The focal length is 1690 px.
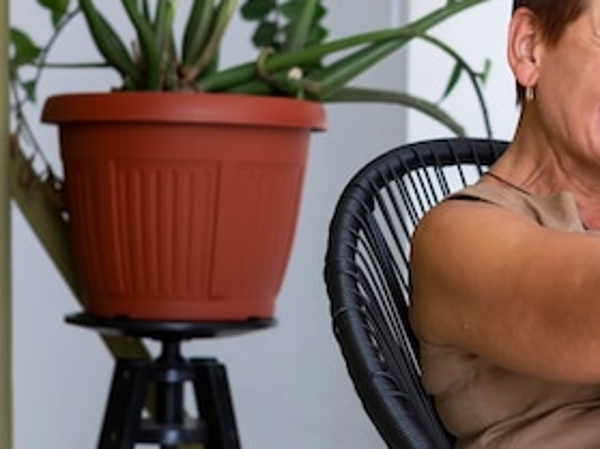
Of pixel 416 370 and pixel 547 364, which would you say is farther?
pixel 416 370

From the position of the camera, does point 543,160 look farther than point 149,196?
No

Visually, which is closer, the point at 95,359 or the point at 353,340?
the point at 353,340

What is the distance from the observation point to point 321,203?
4.71 metres

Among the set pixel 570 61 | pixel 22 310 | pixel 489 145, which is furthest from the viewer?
pixel 22 310

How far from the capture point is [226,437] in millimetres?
2215

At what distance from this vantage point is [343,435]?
15.7 feet

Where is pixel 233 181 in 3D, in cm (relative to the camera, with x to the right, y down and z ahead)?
(-8, -6, 216)

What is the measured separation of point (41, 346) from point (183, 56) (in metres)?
2.50

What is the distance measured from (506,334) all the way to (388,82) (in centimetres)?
356

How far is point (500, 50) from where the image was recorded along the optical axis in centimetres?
258

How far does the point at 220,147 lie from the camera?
84.5 inches

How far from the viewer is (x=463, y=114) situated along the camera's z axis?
103 inches

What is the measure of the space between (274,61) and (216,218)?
0.87 feet

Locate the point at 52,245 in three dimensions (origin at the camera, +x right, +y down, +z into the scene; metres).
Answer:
(-0.35, 0.03, 2.39)

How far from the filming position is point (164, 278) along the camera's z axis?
219cm

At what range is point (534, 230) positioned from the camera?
1.29m

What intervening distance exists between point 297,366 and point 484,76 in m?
2.46

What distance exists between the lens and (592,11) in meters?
1.44

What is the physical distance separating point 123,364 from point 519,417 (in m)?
0.94

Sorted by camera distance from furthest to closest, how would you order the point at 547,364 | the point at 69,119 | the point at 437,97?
1. the point at 437,97
2. the point at 69,119
3. the point at 547,364

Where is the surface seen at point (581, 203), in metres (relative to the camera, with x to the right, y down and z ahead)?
(0.26, -0.02, 1.53)

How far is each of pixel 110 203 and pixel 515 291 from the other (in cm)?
101
